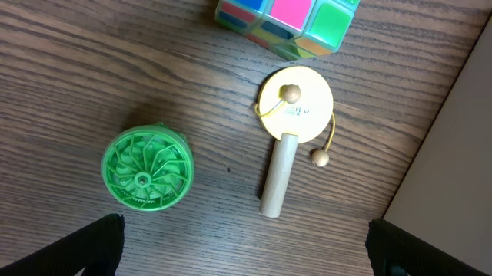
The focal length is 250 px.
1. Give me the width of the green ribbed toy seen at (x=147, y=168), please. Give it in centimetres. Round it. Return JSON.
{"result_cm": 5}
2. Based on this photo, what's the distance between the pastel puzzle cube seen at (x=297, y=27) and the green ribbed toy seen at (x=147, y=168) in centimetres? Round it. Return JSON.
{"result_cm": 11}
